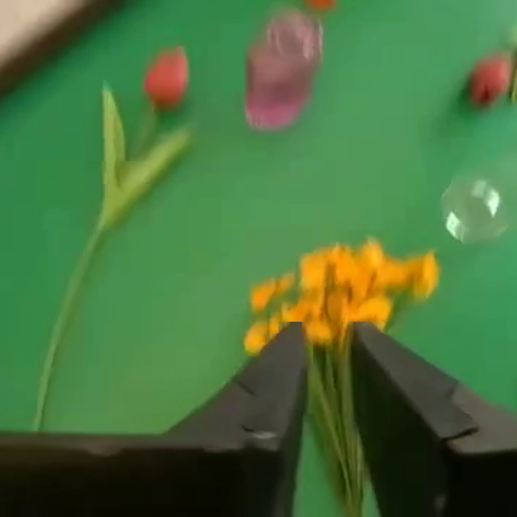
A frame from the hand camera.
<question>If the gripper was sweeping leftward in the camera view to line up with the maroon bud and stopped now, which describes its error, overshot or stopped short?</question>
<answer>Overshot</answer>
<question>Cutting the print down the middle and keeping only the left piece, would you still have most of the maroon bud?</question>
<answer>No</answer>
